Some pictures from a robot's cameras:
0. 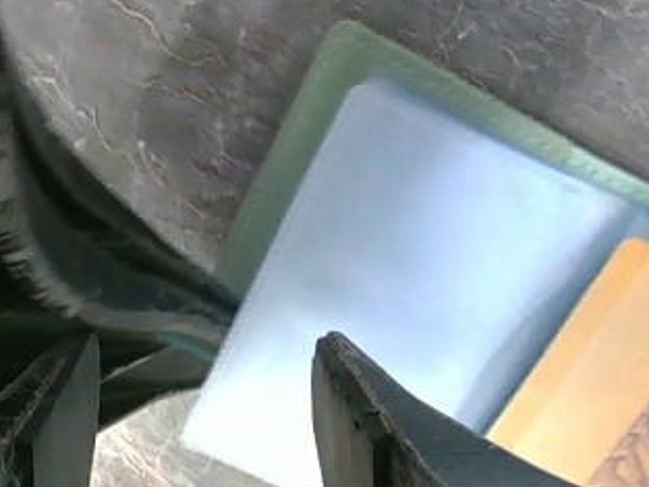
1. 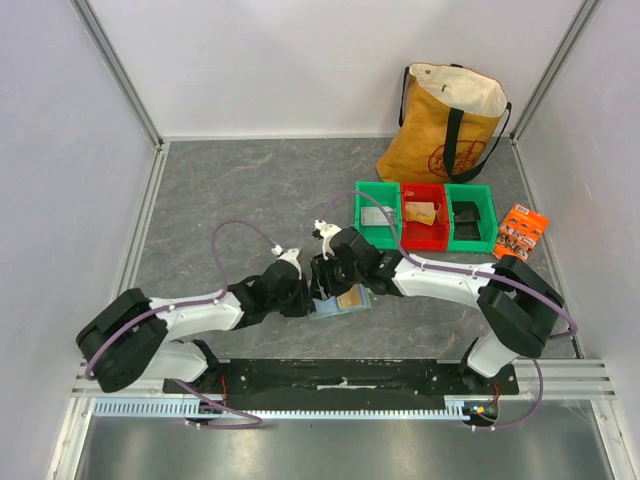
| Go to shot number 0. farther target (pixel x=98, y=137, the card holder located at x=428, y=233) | pixel x=98, y=137 |
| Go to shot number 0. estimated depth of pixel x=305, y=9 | 0.194 m |
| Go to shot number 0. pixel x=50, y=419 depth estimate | 0.099 m |
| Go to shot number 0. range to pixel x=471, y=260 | 0.186 m |
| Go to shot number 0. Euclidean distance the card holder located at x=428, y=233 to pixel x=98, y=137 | 0.095 m |
